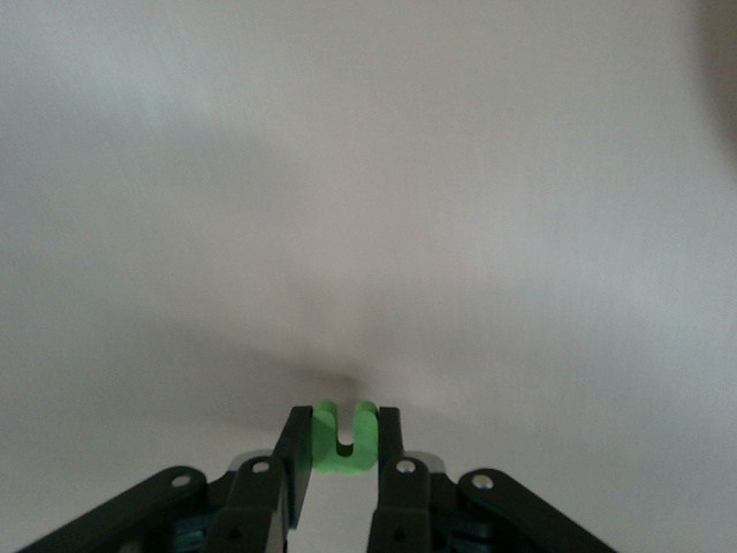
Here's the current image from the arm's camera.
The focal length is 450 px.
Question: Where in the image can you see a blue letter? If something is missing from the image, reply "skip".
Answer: skip

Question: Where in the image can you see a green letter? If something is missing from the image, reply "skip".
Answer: (346,462)

